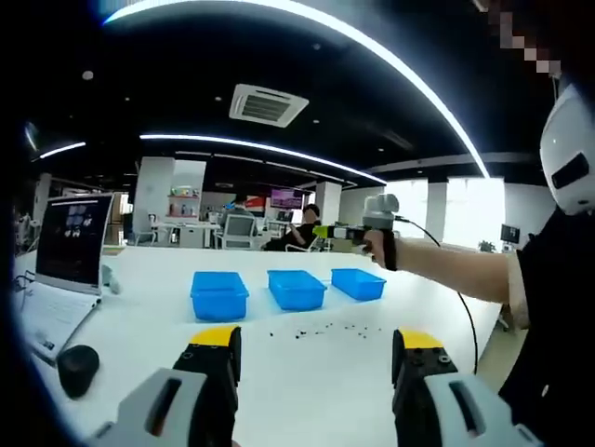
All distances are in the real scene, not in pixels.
How far would I have to move to get from pixel (200, 183) to pixel (428, 195) in a straight line?
=> Approximately 5.27 meters
Please determine how far apart pixel (216, 348) and pixel (469, 195) are.
=> Approximately 4.99 meters
Need the farther of pixel (200, 183) and pixel (428, 195) from the camera.
=> Pixel (428, 195)
From the camera, how far is pixel (153, 283)?
=> Approximately 0.42 meters
